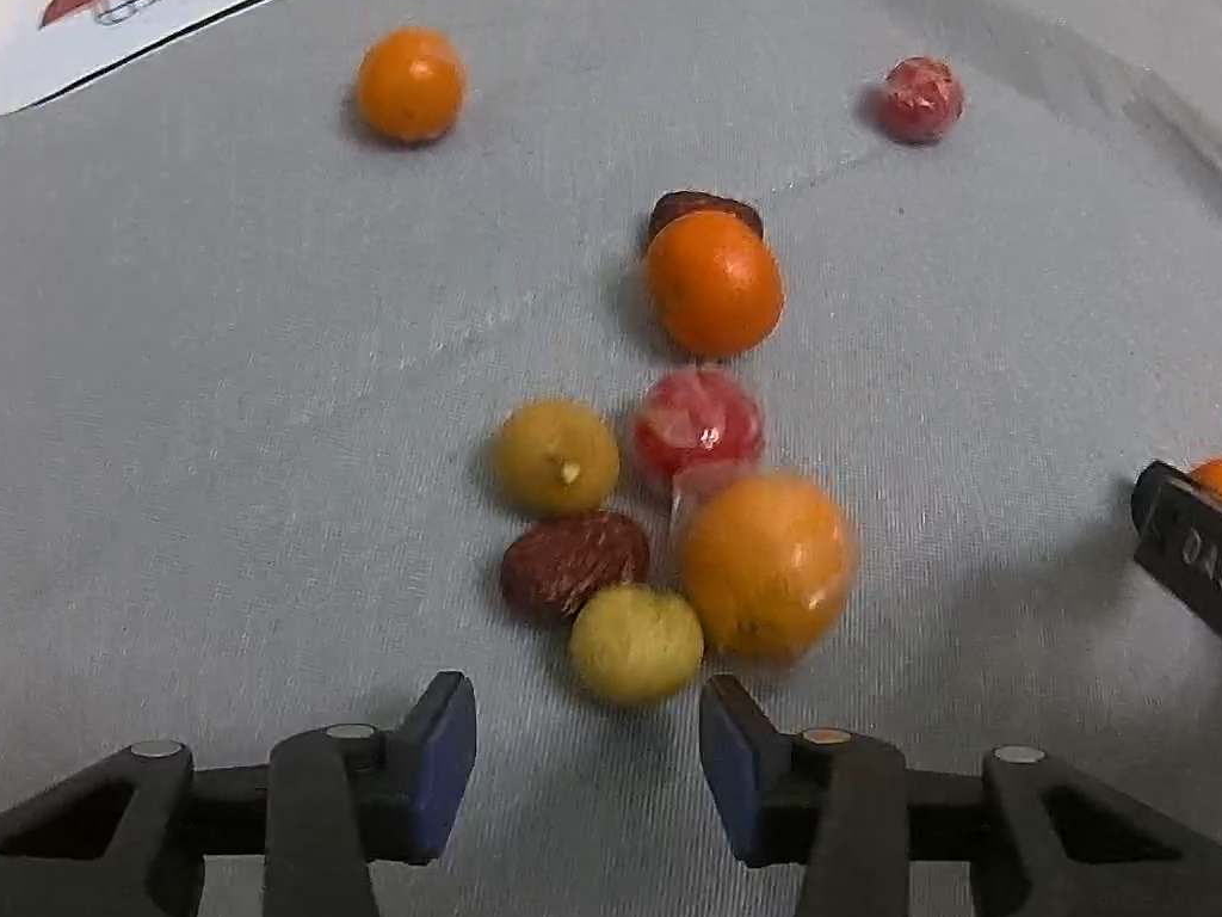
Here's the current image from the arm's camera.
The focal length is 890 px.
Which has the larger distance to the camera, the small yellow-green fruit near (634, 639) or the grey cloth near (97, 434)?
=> The grey cloth.
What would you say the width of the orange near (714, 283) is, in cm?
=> Approx. 3.3 cm.
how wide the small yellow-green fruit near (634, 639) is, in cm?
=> Approx. 2.8 cm.
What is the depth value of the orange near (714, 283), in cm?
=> Approx. 21.4 cm.
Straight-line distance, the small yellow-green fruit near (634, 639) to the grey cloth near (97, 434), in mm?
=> Approx. 149 mm.
